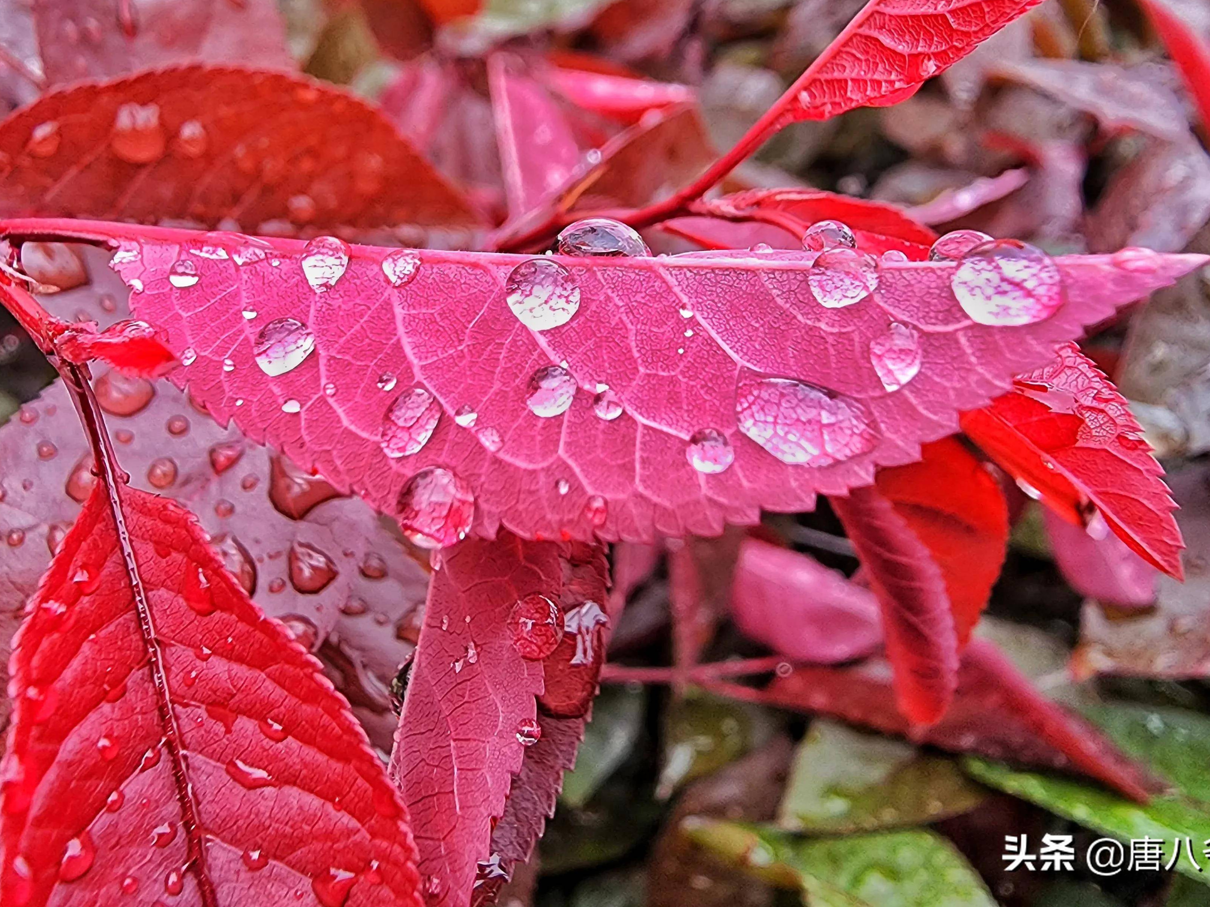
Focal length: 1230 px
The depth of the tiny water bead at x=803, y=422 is 58 mm.
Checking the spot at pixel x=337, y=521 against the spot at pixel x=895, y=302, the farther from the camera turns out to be the spot at pixel x=337, y=521.
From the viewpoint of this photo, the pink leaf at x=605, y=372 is 61 mm away.
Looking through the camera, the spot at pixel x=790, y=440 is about 58 mm away.
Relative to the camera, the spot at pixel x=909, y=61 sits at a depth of 69 mm.
